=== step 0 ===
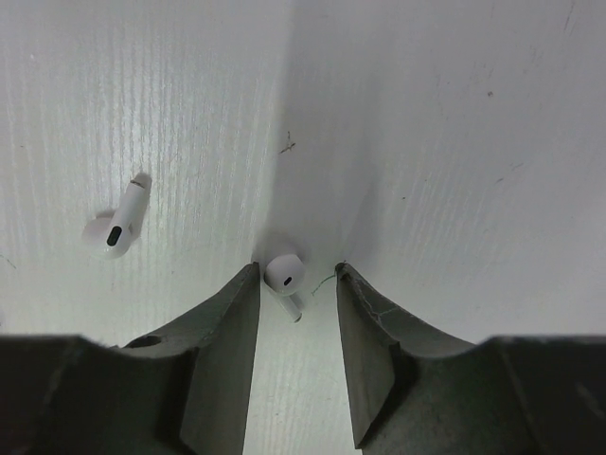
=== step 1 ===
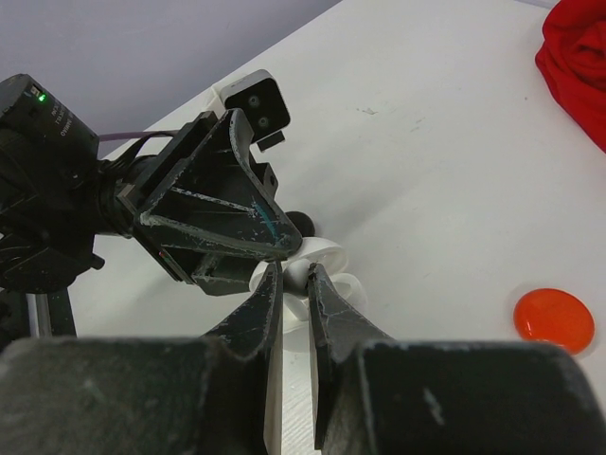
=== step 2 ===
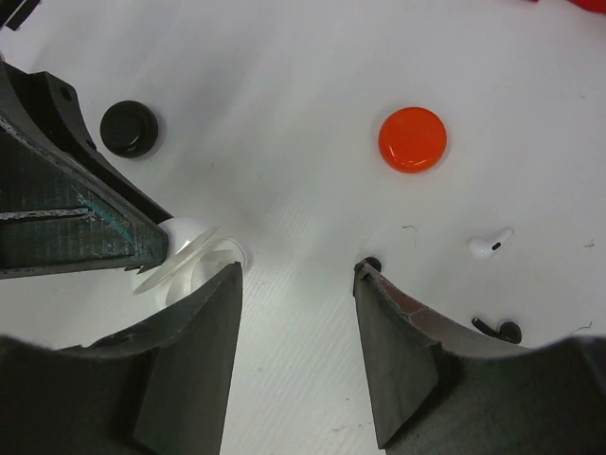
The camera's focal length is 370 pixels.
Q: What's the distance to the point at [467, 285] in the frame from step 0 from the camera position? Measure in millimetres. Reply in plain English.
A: It's roughly 161 millimeters from the lens.
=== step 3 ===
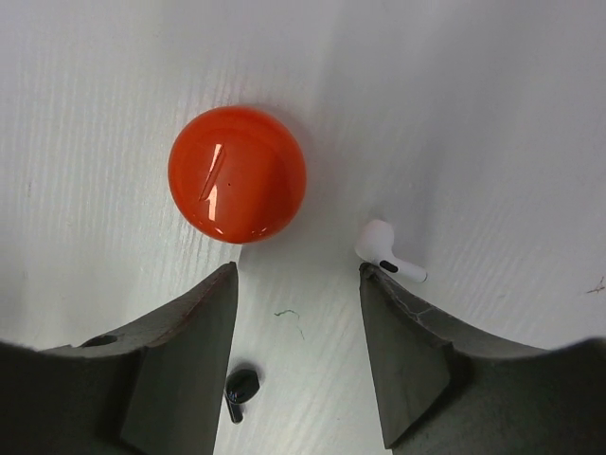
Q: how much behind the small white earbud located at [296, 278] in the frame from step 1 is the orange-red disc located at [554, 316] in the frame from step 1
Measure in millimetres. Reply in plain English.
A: 105 millimeters, approximately.
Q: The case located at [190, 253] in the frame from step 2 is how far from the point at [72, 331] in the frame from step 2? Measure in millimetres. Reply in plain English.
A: I'd say 238 millimeters.
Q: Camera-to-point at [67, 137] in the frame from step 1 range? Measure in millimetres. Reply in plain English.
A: Estimated at 218 millimeters.
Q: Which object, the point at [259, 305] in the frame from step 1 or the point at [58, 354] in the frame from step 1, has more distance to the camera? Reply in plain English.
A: The point at [259, 305] in the frame from step 1.
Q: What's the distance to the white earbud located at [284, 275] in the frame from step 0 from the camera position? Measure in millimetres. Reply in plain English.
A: 152 millimeters, roughly.
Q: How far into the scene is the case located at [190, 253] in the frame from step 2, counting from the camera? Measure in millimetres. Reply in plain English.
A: The case located at [190, 253] in the frame from step 2 sits about 152 millimeters away.
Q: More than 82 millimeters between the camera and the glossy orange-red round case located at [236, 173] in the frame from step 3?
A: yes
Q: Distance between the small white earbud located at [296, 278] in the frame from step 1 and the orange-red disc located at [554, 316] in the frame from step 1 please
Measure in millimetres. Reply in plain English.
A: It's about 213 millimeters.
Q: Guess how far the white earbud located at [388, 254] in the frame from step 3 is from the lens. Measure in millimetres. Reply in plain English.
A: The depth is 148 millimeters.
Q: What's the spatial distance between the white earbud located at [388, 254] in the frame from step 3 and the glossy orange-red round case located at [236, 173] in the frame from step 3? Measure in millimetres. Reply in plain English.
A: Close to 68 millimeters.
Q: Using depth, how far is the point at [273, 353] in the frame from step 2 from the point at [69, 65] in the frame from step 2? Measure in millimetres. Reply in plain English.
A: 318 millimeters or so.
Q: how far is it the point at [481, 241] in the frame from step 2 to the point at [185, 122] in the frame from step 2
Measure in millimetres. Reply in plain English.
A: 256 millimeters
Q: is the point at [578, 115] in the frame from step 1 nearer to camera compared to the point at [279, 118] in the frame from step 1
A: no
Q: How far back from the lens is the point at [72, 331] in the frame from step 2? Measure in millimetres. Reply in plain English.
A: 316 millimeters or so.
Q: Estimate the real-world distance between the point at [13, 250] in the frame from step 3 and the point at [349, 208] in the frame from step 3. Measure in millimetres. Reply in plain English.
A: ~155 millimeters
